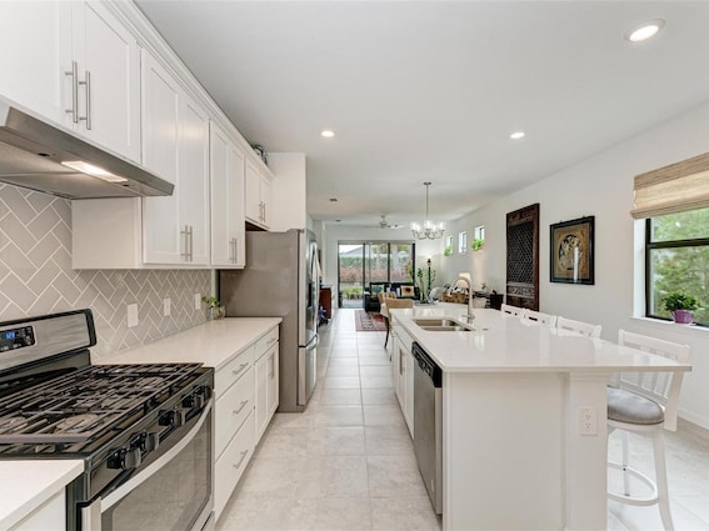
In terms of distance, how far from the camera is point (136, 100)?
149 cm

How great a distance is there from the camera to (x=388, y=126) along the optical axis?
126 inches

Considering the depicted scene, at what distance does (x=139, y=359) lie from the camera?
173cm

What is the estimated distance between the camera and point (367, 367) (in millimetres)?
4600

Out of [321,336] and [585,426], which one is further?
[321,336]

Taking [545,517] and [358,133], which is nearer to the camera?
[545,517]

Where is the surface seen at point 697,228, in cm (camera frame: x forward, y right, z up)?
(303, 311, 34)

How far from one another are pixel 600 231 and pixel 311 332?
3567mm

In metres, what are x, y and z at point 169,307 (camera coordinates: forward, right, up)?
(2.33, -1.27, -0.29)

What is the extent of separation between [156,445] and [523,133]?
3.78m

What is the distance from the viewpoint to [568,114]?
295 centimetres

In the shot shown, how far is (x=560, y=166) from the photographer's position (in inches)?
179

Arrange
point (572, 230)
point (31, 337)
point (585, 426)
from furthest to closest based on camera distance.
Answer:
point (572, 230)
point (585, 426)
point (31, 337)

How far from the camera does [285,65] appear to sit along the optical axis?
220 cm

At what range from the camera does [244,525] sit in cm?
180

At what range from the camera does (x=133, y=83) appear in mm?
1465

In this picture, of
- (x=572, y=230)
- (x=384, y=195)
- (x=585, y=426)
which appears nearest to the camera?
(x=585, y=426)

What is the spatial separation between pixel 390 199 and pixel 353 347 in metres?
3.01

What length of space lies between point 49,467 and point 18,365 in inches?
26.5

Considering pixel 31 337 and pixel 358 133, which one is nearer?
pixel 31 337

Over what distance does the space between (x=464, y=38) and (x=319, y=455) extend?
113 inches

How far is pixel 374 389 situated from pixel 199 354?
7.86 ft

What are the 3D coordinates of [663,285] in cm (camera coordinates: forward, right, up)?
(334, 309, -20)
